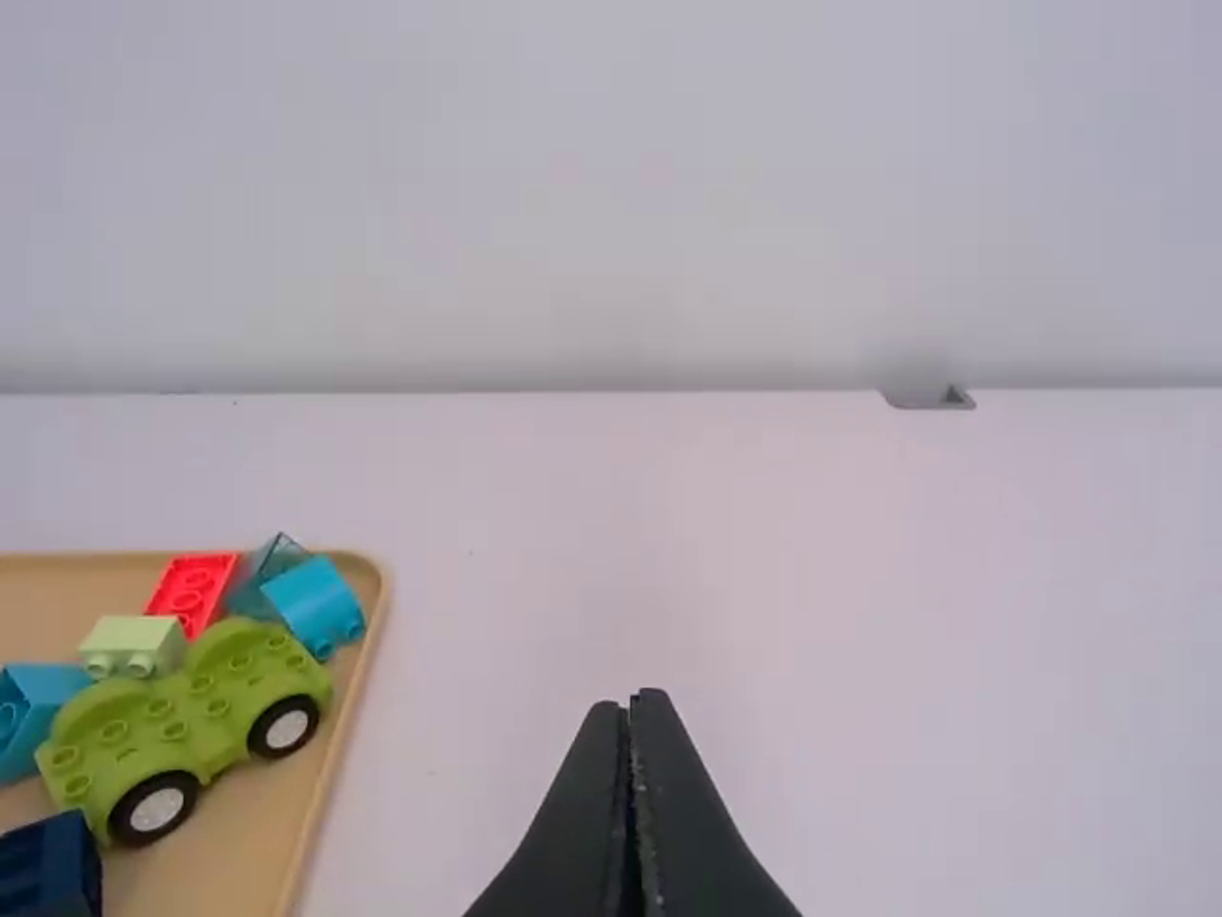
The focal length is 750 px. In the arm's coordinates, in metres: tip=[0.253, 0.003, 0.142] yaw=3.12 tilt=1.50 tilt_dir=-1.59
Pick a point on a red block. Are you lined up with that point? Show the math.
Red block: pixel (193, 583)
Where the gripper would land if lowered vertically: below the image
Error right in the image ≈ -0.210 m
Error up in the image ≈ 0.215 m
Image right, in the arm's axes = (cos(yaw), sin(yaw)) = (cos(3.12), sin(3.12)) = (-1.000, 0.022)
Image up, in the arm's axes = (-sin(yaw), cos(yaw)) = (-0.022, -1.000)
Move = error right × image right + error up × image up = -0.210 × (-1.000, 0.022) + 0.215 × (-0.022, -1.000) = (0.205, -0.220) m
Goal = tip + move = (0.253, 0.003) + (0.205, -0.220) = (0.458, -0.217) m
Distance to move = √(0.205² + (-0.220)²) = 0.301 m
Lined up (within 0.02 m)? 0.301 ≥ 0.02, so no
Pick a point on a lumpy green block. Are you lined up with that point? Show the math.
Lumpy green block: pixel (138, 648)
Where the gripper would land if lowered vertically: below the image
Error right in the image ≈ -0.199 m
Error up in the image ≈ 0.158 m
Image right, in the arm's axes = (cos(yaw), sin(yaw)) = (cos(3.12), sin(3.12)) = (-1.000, 0.022)
Image up, in the arm's axes = (-sin(yaw), cos(yaw)) = (-0.022, -1.000)
Move = error right × image right + error up × image up = -0.199 × (-1.000, 0.022) + 0.158 × (-0.022, -1.000) = (0.196, -0.162) m
Goal = tip + move = (0.253, 0.003) + (0.196, -0.162) = (0.449, -0.159) m
Distance to move = √(0.196² + (-0.162)²) = 0.254 m
Lined up (within 0.02 m)? 0.254 ≥ 0.02, so no
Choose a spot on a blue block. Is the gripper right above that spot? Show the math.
Blue block: pixel (35, 688)
Where the gripper would land if lowered vertically: below the image
Error right in the image ≈ -0.229 m
Error up in the image ≈ 0.138 m
Image right, in the arm's axes = (cos(yaw), sin(yaw)) = (cos(3.12), sin(3.12)) = (-1.000, 0.022)
Image up, in the arm's axes = (-sin(yaw), cos(yaw)) = (-0.022, -1.000)
Move = error right × image right + error up × image up = -0.229 × (-1.000, 0.022) + 0.138 × (-0.022, -1.000) = (0.226, -0.143) m
Goal = tip + move = (0.253, 0.003) + (0.226, -0.143) = (0.479, -0.140) m
Distance to move = √(0.226² + (-0.143)²) = 0.267 m
Lined up (within 0.02 m)? 0.267 ≥ 0.02, so no
